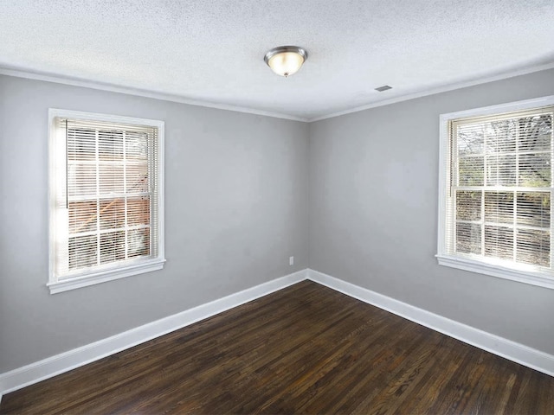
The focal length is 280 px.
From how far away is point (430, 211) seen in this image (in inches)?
123

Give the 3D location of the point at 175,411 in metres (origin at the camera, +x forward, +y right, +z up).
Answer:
(2.07, -0.74, -1.49)

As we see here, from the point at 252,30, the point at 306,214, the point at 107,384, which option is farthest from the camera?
the point at 306,214

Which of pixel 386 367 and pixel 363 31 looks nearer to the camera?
pixel 363 31

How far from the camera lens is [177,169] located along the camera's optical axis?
315 centimetres

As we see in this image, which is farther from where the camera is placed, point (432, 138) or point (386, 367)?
point (432, 138)

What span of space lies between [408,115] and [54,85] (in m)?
3.49

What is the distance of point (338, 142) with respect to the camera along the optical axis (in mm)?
4043

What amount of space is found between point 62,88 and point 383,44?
104 inches

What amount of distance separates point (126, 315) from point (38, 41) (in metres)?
2.40

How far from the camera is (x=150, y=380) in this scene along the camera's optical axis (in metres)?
2.38

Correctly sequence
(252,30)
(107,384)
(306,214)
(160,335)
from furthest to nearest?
(306,214), (160,335), (107,384), (252,30)

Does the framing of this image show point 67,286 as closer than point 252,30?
No

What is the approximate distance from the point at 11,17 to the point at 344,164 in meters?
3.45

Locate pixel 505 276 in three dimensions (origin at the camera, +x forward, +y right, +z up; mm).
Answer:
(2621, 2099, -633)

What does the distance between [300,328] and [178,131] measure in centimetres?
257

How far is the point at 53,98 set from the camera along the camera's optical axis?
2.42 meters

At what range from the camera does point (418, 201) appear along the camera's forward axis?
323 cm

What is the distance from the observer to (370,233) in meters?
3.73

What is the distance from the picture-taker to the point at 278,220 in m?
4.19

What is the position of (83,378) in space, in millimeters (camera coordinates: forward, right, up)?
(2416, -1641, -1450)

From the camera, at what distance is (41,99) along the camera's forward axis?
2.38 metres

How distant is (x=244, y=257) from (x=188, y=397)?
182 centimetres
